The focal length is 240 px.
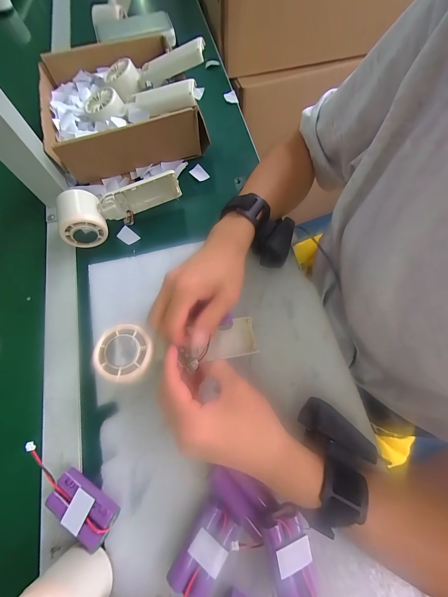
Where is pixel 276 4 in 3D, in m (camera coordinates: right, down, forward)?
(0.140, -0.790, 0.649)

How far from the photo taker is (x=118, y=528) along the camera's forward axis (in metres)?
0.23

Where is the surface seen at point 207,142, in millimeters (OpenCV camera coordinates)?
(-25, -245, 380)

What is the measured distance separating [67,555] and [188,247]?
32.9cm

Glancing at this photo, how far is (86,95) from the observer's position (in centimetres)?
38.0

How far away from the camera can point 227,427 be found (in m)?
0.18

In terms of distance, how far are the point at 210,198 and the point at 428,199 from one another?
0.28 metres

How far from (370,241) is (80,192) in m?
0.35

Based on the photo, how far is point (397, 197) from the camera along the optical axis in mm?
215

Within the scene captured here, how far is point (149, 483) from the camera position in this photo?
0.24 m

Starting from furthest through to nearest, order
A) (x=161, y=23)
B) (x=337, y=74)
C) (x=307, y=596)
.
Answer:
(x=337, y=74), (x=161, y=23), (x=307, y=596)

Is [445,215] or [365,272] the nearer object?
[445,215]

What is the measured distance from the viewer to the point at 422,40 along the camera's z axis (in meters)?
0.19

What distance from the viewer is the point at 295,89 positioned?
23.89 inches

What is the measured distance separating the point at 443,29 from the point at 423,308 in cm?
20.0

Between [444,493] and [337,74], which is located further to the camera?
[337,74]

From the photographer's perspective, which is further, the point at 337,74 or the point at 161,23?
the point at 337,74

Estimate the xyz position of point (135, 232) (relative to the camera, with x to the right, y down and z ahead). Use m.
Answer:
(-0.128, -0.096, 0.349)

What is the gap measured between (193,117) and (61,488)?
0.46 meters

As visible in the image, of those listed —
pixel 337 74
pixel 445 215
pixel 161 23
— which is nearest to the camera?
pixel 445 215

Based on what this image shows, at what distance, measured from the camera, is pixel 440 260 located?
186 millimetres

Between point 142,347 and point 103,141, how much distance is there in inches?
11.22

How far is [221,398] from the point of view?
19.8 cm
